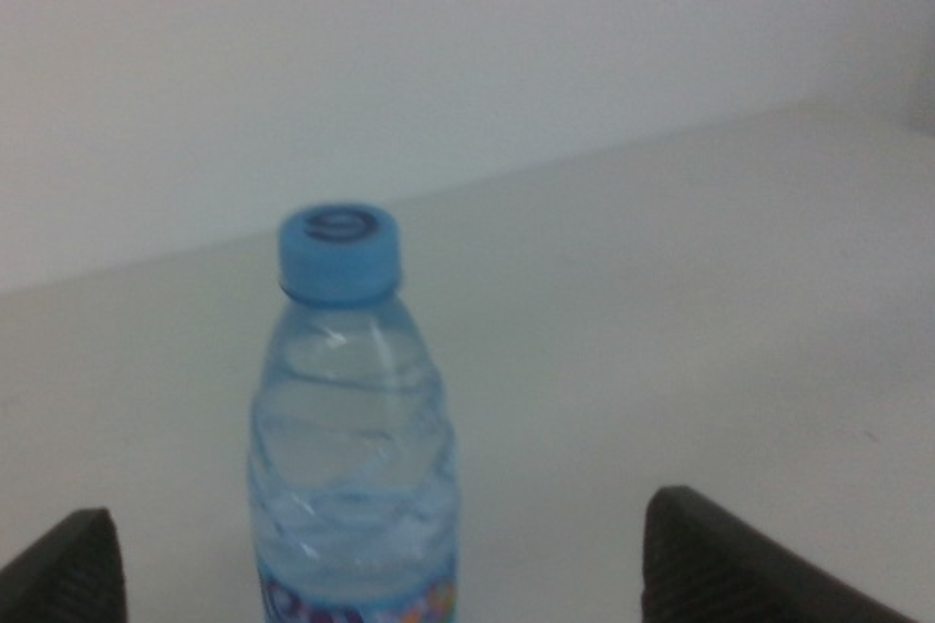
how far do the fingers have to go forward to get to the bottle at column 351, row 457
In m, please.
Looks like 0.108 metres.
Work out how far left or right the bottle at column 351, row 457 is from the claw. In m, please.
Roughly 0.007 metres to the left for the bottle at column 351, row 457.
